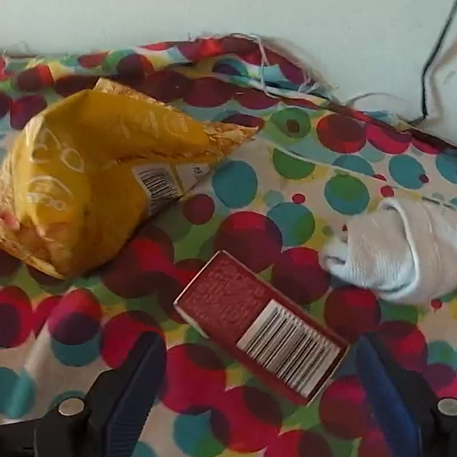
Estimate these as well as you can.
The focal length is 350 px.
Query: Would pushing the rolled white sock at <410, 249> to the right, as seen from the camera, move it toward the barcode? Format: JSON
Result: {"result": "no"}
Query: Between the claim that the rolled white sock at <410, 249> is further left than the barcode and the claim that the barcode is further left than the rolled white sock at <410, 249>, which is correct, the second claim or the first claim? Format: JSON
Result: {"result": "the second claim"}
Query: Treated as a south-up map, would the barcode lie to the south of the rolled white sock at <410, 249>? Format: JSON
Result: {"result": "no"}
